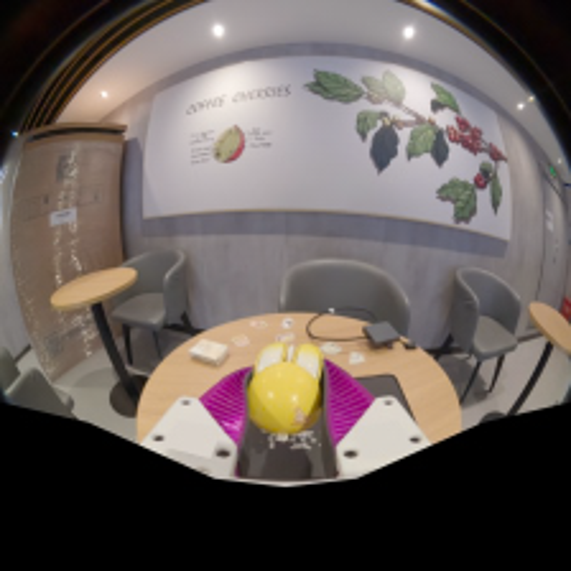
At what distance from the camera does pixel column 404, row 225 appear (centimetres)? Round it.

122 centimetres

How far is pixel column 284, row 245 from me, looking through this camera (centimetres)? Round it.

142 centimetres

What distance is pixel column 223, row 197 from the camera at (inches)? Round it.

53 inches

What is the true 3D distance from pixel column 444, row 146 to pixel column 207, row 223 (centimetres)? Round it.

172 centimetres

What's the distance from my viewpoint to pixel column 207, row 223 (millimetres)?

1457 millimetres

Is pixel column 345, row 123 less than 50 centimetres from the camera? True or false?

False

